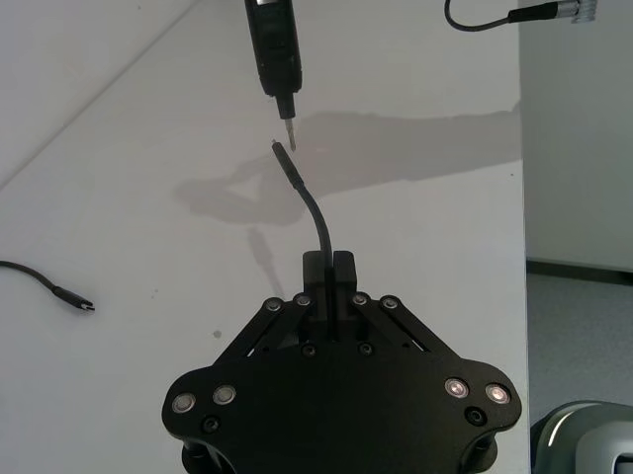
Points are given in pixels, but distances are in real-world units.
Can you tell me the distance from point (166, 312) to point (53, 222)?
0.180 m

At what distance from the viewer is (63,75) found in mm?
494

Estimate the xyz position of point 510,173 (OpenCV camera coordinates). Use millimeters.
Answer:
(154, -52, 305)

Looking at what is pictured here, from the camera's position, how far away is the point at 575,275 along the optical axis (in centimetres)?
124.0

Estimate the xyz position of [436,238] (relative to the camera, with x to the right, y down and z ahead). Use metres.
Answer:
(0.087, 0.000, 0.279)

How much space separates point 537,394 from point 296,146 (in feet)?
3.417

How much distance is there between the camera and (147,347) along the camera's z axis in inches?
10.56

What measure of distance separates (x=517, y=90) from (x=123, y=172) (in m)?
0.400

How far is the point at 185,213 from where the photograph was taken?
0.342m

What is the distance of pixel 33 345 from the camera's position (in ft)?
0.939

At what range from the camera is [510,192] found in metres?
0.292

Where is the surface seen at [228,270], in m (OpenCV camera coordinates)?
(-0.066, 0.024, 0.296)

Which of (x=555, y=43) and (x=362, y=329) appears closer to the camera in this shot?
(x=362, y=329)

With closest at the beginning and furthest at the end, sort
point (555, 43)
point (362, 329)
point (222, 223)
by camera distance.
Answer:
1. point (362, 329)
2. point (222, 223)
3. point (555, 43)

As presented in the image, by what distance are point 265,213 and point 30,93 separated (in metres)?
0.360

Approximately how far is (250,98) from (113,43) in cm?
27.8

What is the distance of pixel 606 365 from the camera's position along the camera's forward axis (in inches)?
41.36

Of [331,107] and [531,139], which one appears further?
[531,139]

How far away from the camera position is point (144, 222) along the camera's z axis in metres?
0.345

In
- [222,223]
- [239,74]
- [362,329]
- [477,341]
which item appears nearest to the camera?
[362,329]

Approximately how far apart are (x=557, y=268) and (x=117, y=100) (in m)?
1.330

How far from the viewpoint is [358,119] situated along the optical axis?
38.1cm
